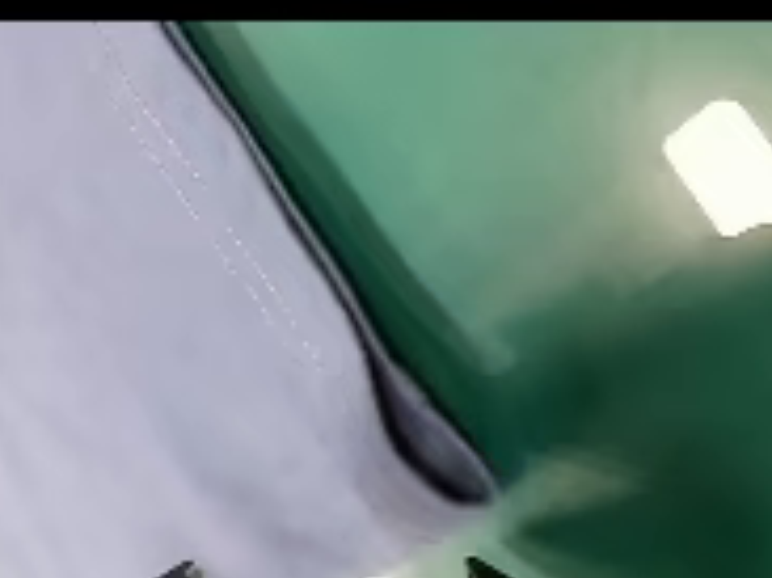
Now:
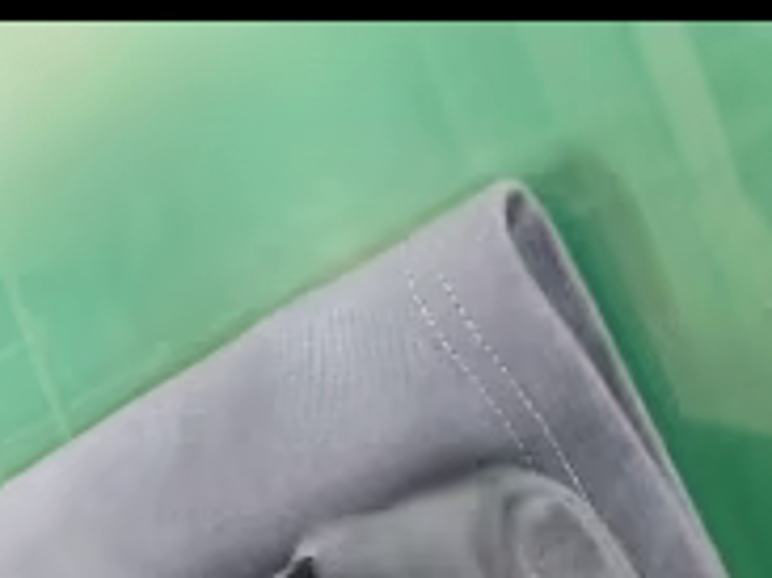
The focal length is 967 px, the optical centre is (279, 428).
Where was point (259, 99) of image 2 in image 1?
out of view
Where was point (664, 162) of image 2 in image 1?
out of view
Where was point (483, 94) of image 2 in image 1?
out of view
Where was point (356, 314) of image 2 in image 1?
out of view
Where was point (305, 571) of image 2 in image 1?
on the gripper
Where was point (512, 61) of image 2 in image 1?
out of view
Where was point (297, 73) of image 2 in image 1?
out of view
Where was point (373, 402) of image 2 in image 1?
out of view
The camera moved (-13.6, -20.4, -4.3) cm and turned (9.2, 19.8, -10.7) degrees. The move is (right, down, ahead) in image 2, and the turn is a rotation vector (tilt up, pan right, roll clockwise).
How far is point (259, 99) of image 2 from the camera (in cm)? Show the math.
In image 1: out of view, so can't triangulate
Estimated depth: about 20.8 cm
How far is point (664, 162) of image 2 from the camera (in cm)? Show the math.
In image 1: out of view, so can't triangulate
Estimated depth: about 17.4 cm
